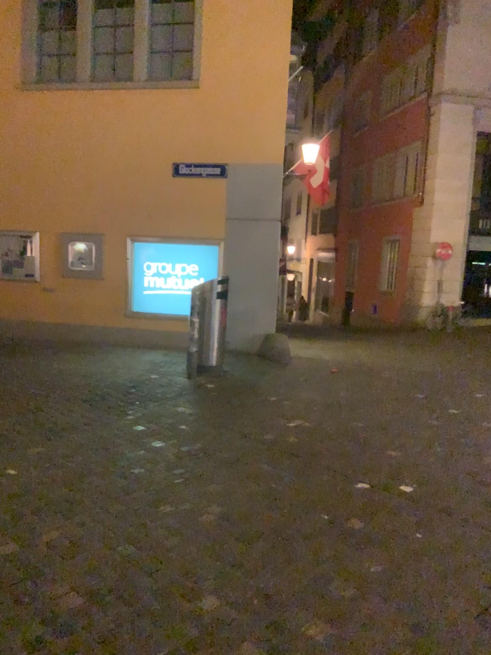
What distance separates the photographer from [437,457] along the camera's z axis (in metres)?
4.29

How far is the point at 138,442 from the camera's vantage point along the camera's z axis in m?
4.36

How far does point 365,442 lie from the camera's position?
4562 mm

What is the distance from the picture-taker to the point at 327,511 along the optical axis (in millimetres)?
3283

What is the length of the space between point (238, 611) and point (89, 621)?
0.61 meters

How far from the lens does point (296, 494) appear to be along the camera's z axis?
139 inches

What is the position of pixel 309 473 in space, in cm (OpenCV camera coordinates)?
(46, 108, 387)

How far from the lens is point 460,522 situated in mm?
3236

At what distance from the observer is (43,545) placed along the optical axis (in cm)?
278

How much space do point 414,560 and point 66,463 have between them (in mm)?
2387

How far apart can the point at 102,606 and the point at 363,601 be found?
3.73 ft

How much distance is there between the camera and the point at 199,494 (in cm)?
346

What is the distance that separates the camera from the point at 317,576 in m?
2.61

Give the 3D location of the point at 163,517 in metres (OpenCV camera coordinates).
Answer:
(-0.46, 1.13, 3.13)

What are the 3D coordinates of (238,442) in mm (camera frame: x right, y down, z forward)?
(-55, 998, 4465)
